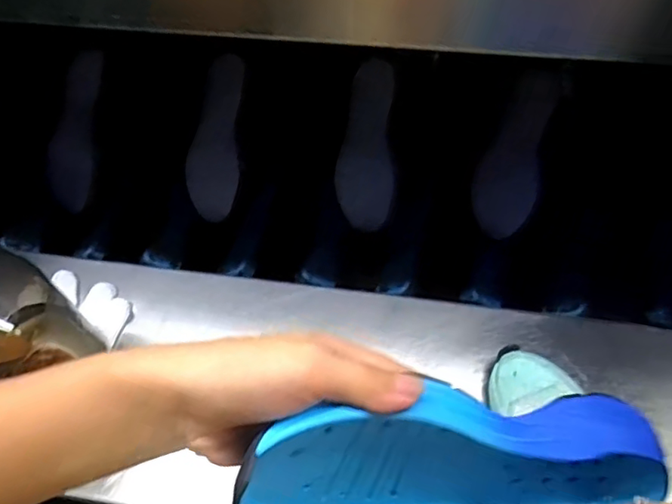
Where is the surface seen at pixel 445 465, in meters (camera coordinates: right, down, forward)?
(0.059, 0.115, 0.301)

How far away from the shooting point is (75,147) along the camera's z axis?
28.50 inches

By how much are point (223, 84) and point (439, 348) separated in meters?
0.433

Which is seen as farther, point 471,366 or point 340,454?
point 471,366

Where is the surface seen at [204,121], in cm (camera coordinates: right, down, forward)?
(-16.7, -16.7, 71.7)

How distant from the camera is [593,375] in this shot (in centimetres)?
52.3

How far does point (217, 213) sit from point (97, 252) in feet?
0.490

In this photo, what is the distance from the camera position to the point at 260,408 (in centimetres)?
23.3

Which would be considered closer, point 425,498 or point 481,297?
point 425,498

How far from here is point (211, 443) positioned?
25.0 centimetres

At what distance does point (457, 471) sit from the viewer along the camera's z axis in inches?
11.98

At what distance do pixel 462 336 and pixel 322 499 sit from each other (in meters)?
0.305

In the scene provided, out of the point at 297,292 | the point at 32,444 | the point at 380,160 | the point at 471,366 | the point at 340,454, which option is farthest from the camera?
the point at 380,160

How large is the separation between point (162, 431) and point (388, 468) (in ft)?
0.383

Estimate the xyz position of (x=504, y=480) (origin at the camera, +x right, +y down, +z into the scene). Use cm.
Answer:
(9.4, 12.8, 31.3)

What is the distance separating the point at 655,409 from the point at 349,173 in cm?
40.4

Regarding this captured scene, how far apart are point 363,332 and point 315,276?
11.6 cm

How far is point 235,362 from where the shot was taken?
238 mm

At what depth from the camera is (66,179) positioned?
28.15 inches

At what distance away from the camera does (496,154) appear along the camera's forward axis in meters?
0.660

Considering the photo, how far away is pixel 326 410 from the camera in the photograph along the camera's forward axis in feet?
0.793

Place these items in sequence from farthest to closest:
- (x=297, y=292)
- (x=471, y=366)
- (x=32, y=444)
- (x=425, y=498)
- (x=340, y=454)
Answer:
(x=297, y=292) > (x=471, y=366) > (x=425, y=498) > (x=340, y=454) > (x=32, y=444)

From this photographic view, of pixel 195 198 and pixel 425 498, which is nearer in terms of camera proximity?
pixel 425 498
